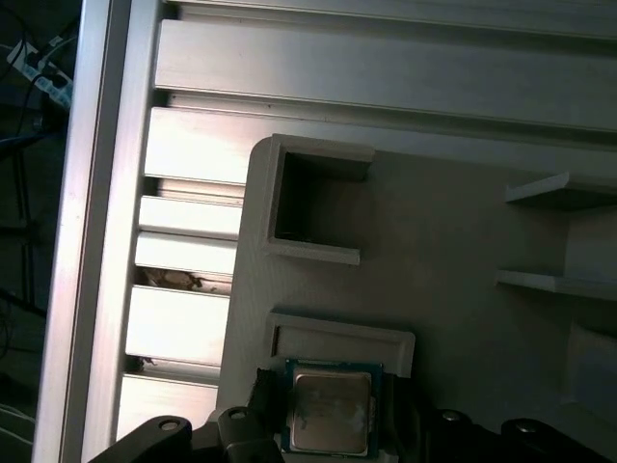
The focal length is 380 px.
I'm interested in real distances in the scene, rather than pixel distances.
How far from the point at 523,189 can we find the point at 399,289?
2.40 inches

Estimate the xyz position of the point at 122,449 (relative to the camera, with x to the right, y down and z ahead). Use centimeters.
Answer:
(-4.4, 5.0, 9.0)

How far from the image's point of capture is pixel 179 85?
0.555 feet

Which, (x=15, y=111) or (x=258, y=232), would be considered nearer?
(x=258, y=232)

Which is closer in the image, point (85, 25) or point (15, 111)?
point (85, 25)

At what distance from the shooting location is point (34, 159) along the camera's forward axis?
3.337 ft

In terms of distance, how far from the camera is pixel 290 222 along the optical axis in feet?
0.499

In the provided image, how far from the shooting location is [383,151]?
6.28 inches

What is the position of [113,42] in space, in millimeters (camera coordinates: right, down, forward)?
(-88, -87, 170)

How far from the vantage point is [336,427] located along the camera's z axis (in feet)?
0.472

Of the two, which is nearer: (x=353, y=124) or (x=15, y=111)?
(x=353, y=124)

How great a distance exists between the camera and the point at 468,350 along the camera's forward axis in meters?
0.157

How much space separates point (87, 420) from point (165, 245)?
86 mm

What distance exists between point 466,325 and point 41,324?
1.197 meters

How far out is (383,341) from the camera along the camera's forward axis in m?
0.149

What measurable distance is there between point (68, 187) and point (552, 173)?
21.2cm

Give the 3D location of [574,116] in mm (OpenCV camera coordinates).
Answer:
(115, -52, 163)

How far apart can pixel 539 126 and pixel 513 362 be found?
0.101 meters

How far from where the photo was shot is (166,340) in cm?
16.8

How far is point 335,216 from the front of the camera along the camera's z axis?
6.27 inches

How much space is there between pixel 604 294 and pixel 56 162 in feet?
3.956
